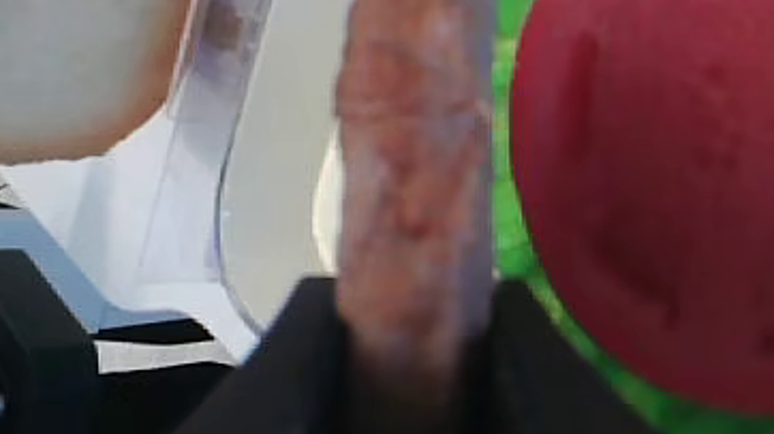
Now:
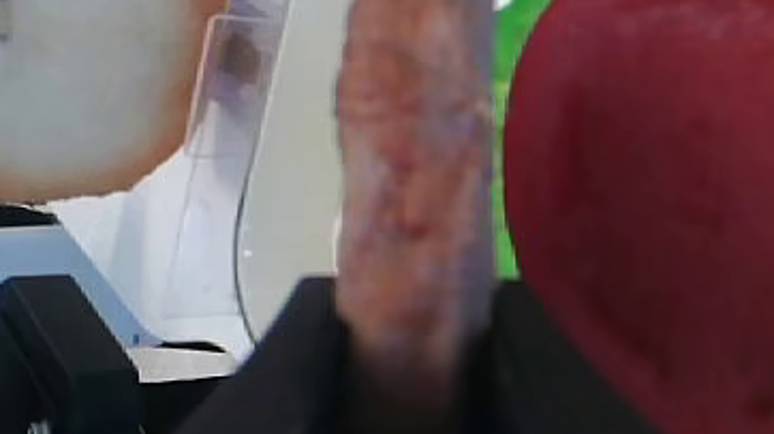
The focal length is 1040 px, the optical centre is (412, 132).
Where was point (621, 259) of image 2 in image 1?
[630, 206]
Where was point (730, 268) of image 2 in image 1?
[742, 210]
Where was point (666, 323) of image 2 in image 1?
[675, 266]
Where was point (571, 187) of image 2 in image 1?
[581, 137]
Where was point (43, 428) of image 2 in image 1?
out of view
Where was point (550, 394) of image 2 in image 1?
on the gripper
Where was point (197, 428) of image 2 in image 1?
on the gripper
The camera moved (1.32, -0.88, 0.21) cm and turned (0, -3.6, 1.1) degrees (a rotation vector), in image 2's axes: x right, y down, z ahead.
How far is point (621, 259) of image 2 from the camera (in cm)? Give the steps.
In image 1: (630, 206)
Lens distortion: small
With the camera's turn undone = (630, 206) rotated by (0, 3.6, -1.1) degrees = (701, 202)
Parallax in x = 701 - 621 = 80 px
Pixels from centre = 701 - 412 = 289 px
Depth = (focal length * move right - pixels from centre * move ahead) / parallax = (1040 * 1.32 - 289 * 0.21) / 80 = (1372.8 - 60.69) / 80 = 1312.11 / 80 = 16.4 cm
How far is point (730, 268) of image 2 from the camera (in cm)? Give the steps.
In image 1: (742, 210)
Lens distortion: small
With the camera's turn undone = (742, 210) rotated by (0, 3.6, -1.1) degrees = (817, 205)
Parallax in x = 817 - 730 = 87 px
Pixels from centre = 817 - 412 = 405 px
Depth = (focal length * move right - pixels from centre * move ahead) / parallax = (1040 * 1.32 - 405 * 0.21) / 87 = (1372.8 - 85.05) / 87 = 1287.75 / 87 = 14.8 cm
